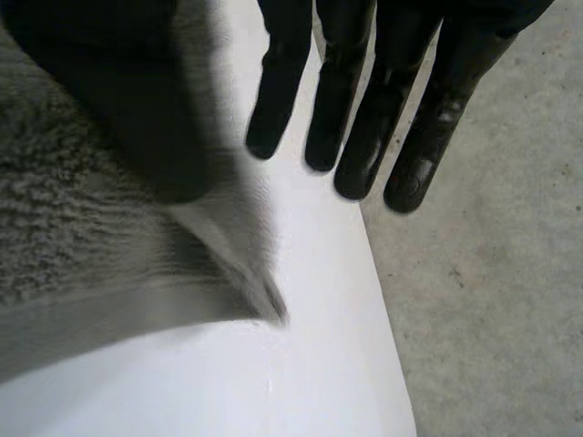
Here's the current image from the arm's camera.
camera range to the spot at (406, 250): 523 mm
camera range to the spot at (499, 252): 475 mm
camera range to the spot at (328, 307): 327 mm
camera range to the spot at (553, 174): 444 mm
camera range to the spot at (455, 157): 487 mm
camera range to the spot at (574, 86): 428 mm
point-to-point distance the spot at (328, 307)–the spot at (553, 174): 345 mm
